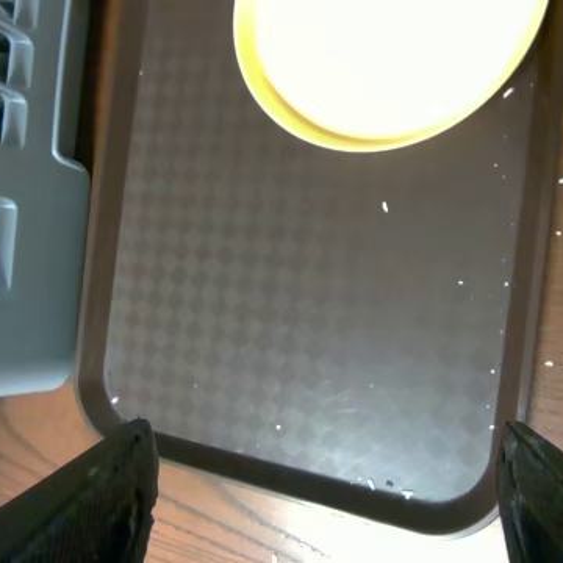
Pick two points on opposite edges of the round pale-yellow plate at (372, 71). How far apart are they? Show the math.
Actual size ≈ 15.8 cm
Edge pixels: (243, 75), (509, 75)
Size in the image = 509 - 243 = 266 px
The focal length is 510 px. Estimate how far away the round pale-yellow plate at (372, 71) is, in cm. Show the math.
Depth = focal length · actual size / size in the image = 510 · 15.8 / 266 = 30.3 cm
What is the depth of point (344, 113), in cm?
31.0
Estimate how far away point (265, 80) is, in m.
0.322
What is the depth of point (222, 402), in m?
0.337
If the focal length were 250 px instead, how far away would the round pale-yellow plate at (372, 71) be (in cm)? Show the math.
Depth = focal length · actual size / size in the image = 250 · 15.8 / 266 = 14.8 cm
